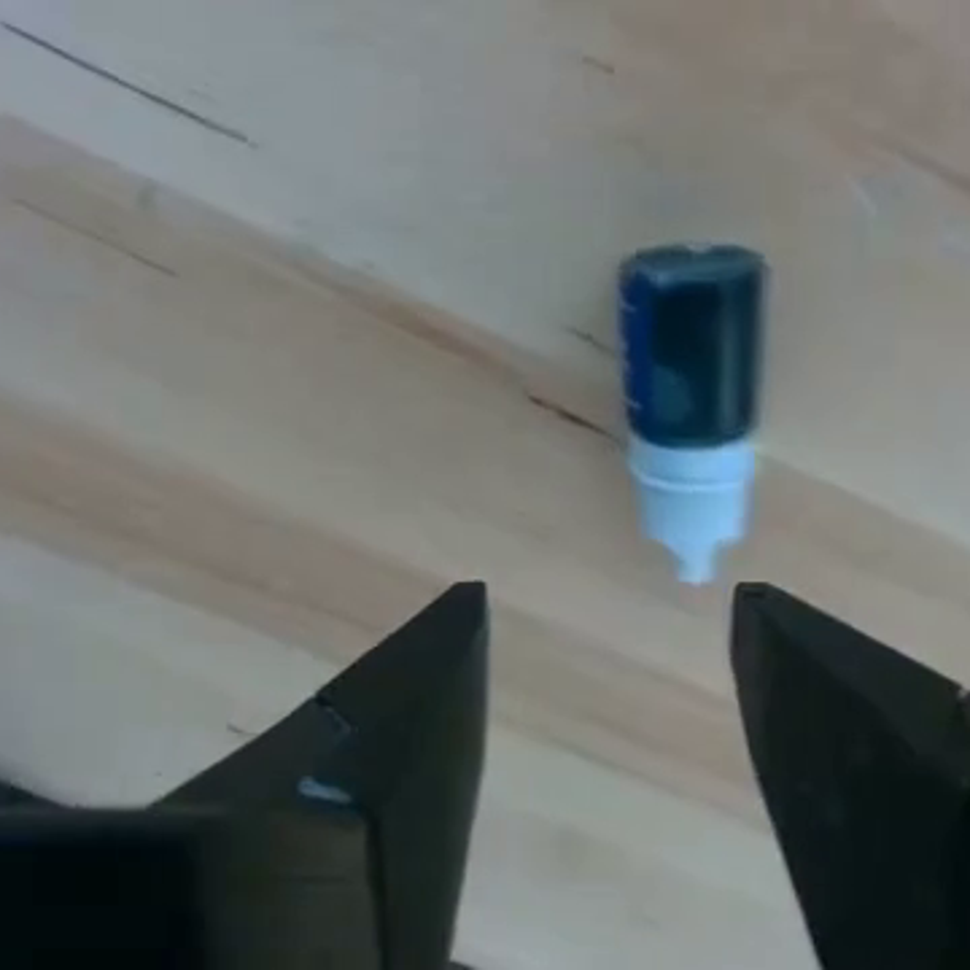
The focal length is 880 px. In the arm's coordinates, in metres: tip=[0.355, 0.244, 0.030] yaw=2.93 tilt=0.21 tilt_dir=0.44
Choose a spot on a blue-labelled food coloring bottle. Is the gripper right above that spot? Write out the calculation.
Blue-labelled food coloring bottle: pixel (691, 392)
Going straight down, the gripper lands at: (645, 531)
Error right in the picture ≈ 0.005 m
Error up in the picture ≈ 0.024 m
Picture right, in the arm's axes = (cos(yaw), sin(yaw)) = (cos(2.93), sin(2.93)) = (-0.978, 0.210)
Picture up, in the arm's axes = (-sin(yaw), cos(yaw)) = (-0.210, -0.978)
Move = error right × picture right + error up × picture up = 0.005 × (-0.978, 0.210) + 0.024 × (-0.210, -0.978) = (-0.010, -0.022) m
Goal = tip + move = (0.355, 0.244) + (-0.010, -0.022) = (0.345, 0.222) m
Distance to move = √((-0.010)² + (-0.022)²) = 0.024 m
Lined up (within 0.02 m)? 0.024 ≥ 0.02, so no
